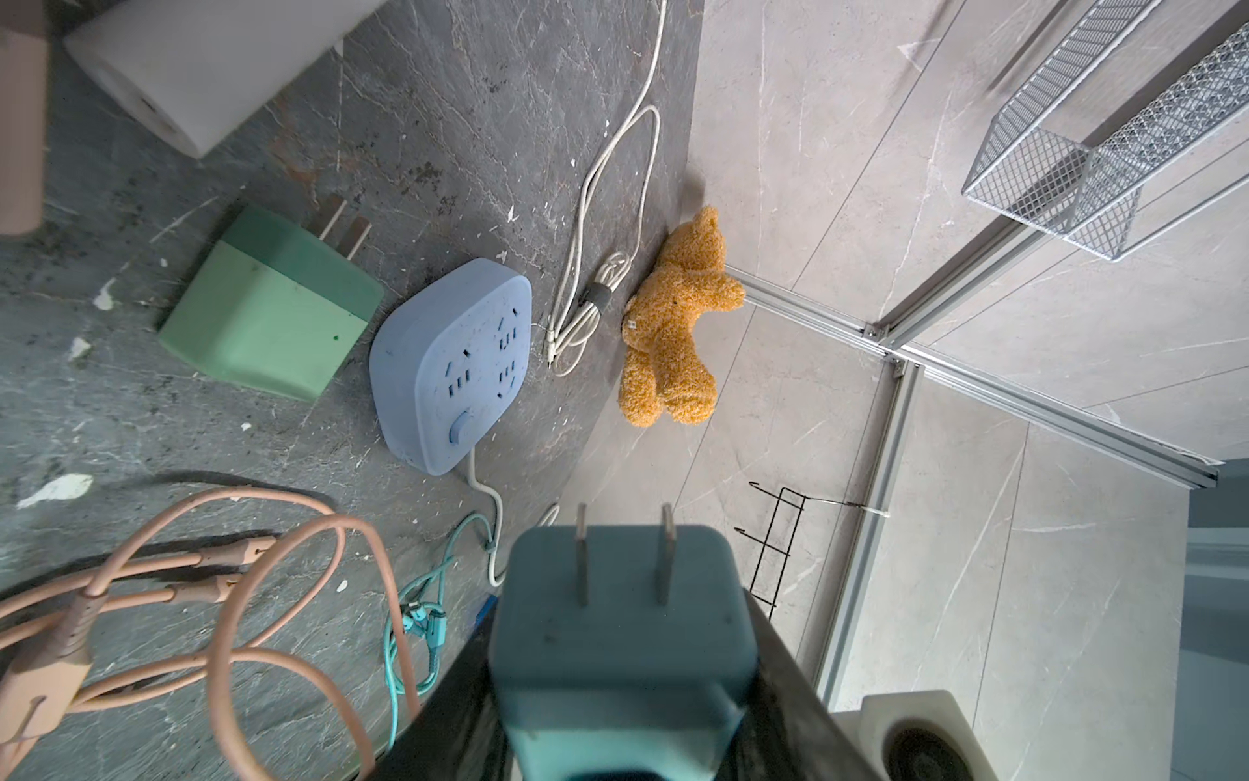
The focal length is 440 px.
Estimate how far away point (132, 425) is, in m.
0.126
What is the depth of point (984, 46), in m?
0.386
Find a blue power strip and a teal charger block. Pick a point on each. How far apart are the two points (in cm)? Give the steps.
Blue power strip: at (448, 366), depth ≈ 20.8 cm
Teal charger block: at (621, 643), depth ≈ 6.8 cm
Offset across the image ≈ 9.3 cm
Depth offset = 20.8 - 6.8 = 14.0 cm
Distance = sqrt(offset across the image^2 + depth offset^2) = sqrt(9.3^2 + 14.0^2) = 16.8 cm
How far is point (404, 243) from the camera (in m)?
0.195
